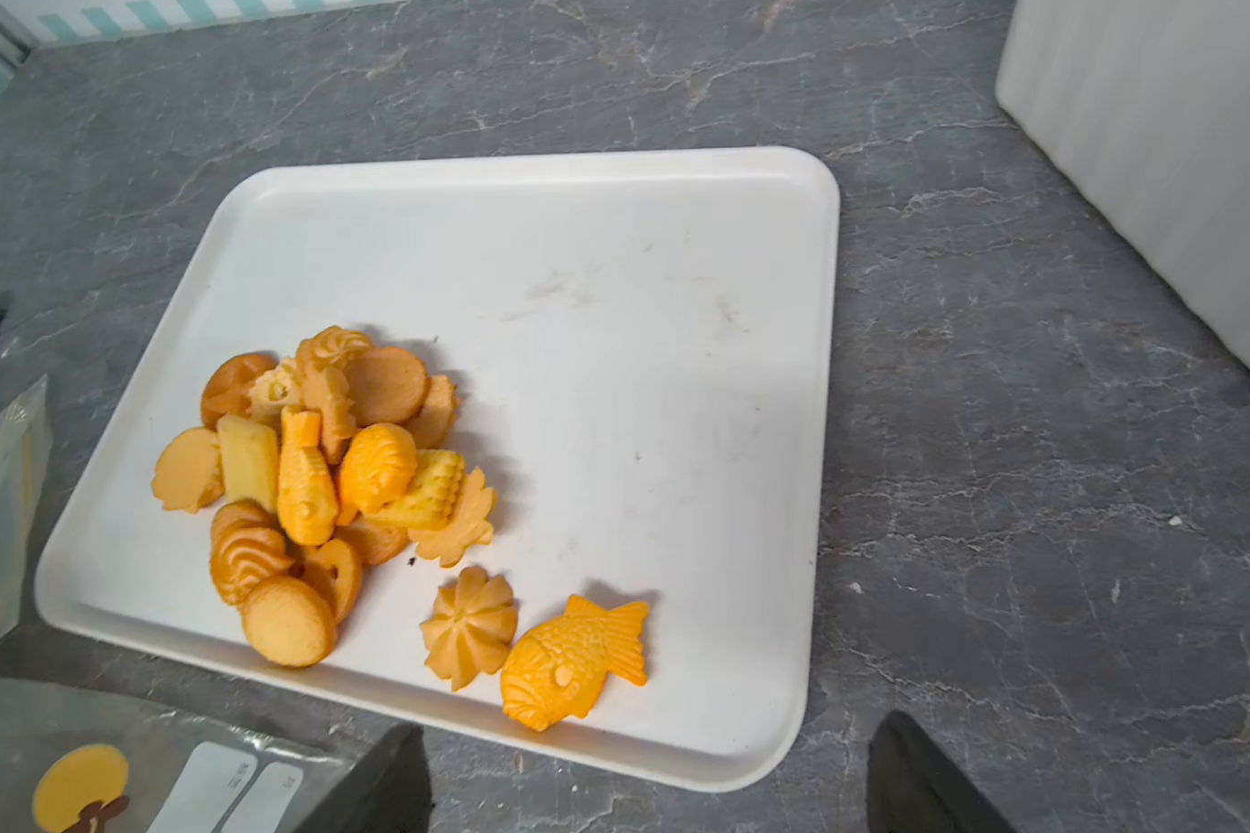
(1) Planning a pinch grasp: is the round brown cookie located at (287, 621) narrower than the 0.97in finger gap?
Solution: Nope.
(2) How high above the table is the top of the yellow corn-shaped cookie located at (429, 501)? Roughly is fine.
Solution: Approx. 1in.
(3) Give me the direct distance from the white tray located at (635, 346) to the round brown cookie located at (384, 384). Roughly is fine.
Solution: Approx. 5in.
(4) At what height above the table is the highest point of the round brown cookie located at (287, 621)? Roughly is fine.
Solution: Approx. 1in.
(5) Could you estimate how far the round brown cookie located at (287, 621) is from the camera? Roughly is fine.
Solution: Approx. 10in.
